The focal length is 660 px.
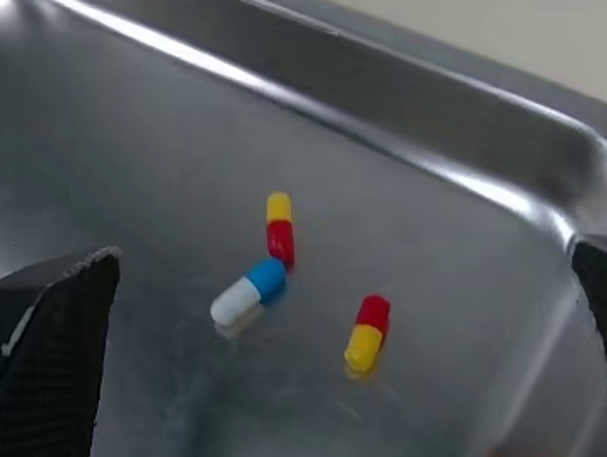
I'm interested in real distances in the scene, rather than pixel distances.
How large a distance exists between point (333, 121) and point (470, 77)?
0.04 metres

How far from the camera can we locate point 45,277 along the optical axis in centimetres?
7.6

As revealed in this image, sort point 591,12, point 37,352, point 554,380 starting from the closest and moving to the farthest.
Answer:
point 37,352, point 554,380, point 591,12

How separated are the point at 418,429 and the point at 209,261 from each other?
7.0cm

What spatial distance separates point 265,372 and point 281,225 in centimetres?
4.2

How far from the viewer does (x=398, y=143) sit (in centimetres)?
19.9

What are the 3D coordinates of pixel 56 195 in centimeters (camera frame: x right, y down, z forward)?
(-7.5, -1.0, 19.6)

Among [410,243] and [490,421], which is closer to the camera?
[490,421]

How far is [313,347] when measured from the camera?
15.9 cm

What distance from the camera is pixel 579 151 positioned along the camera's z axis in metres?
0.17

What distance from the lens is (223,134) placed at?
208mm

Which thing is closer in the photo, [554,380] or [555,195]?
[554,380]

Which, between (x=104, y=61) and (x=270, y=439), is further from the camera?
(x=104, y=61)

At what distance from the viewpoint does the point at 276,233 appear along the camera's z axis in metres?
0.18

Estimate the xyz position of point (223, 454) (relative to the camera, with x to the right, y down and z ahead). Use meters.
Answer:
(-0.018, 0.050, 0.144)

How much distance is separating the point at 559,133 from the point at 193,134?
4.29 inches

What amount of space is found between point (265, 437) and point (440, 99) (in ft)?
0.35

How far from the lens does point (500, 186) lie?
0.18 metres

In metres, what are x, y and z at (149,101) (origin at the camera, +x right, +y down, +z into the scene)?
(-0.053, -0.043, 0.221)

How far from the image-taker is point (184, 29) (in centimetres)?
23.5

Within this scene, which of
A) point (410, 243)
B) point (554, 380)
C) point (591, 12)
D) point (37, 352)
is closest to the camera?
point (37, 352)

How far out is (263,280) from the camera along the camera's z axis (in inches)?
6.62
